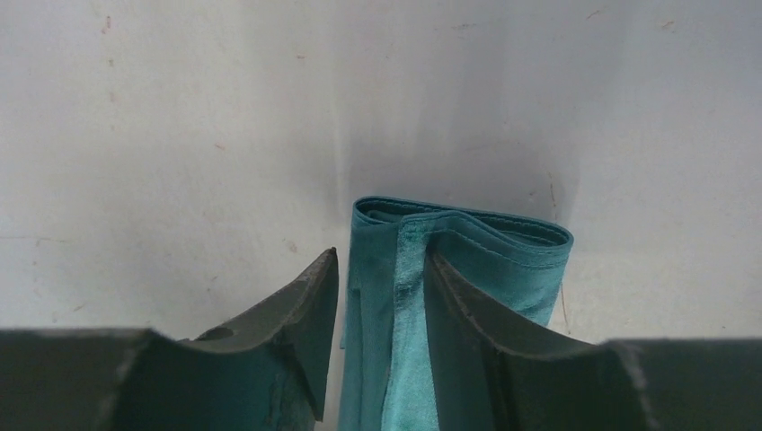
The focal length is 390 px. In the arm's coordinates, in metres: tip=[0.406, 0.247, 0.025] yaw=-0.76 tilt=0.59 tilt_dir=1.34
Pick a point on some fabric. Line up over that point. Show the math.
Fabric: at (503, 247)
Spot straight below the gripper: (380, 259)
Gap right in the picture ~ 0.044 m
Gap up in the picture ~ 0.013 m
Picture right, in the arm's axes = (cos(yaw), sin(yaw)) = (cos(-0.76), sin(-0.76)) = (0.725, -0.689)
Picture up, in the arm's axes = (-sin(yaw), cos(yaw)) = (0.689, 0.725)
Move = gap right * picture right + gap up * picture up = 0.044 * (0.725, -0.689) + 0.013 * (0.689, 0.725) = (0.041, -0.021) m
Target = tip + move = (0.406, 0.247) + (0.041, -0.021) = (0.447, 0.226) m
Length of the move = sqrt(0.041**2 + (-0.021)**2) = 0.046 m
Lined up before the move (within 0.02 m)? 0.046 >= 0.02, so no
